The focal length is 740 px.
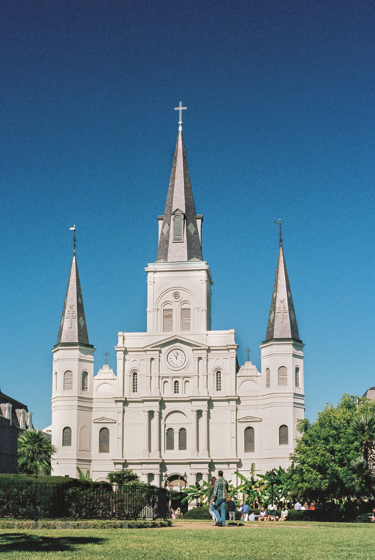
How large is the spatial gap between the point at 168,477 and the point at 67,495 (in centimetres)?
4296

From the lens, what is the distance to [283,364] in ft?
226

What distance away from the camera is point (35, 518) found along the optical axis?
24516 mm

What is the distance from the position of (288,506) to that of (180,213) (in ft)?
102

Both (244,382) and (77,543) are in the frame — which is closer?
(77,543)

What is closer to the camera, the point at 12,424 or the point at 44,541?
the point at 44,541

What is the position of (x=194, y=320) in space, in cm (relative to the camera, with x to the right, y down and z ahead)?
(66, 394, 7175)

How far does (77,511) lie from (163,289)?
155 feet

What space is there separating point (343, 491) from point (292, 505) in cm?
1522

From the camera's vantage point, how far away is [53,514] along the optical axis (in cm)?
2530

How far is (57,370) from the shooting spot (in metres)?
71.4

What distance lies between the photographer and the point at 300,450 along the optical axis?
4941cm

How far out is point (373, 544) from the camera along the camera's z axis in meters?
19.1

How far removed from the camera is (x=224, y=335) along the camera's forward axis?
71188 mm

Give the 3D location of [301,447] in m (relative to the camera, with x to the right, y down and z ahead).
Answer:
(7.56, 11.10, 49.41)

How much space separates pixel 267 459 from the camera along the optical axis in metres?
66.7

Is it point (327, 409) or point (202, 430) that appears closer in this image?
point (327, 409)

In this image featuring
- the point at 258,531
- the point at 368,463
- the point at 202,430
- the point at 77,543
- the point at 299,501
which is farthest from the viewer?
the point at 202,430

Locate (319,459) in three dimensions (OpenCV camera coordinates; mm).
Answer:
(8115, 11043, 45906)

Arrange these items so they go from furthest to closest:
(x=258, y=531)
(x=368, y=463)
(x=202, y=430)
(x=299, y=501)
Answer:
(x=202, y=430), (x=299, y=501), (x=368, y=463), (x=258, y=531)

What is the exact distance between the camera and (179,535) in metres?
21.3

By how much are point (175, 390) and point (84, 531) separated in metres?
48.9

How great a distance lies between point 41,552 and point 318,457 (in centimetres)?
3226
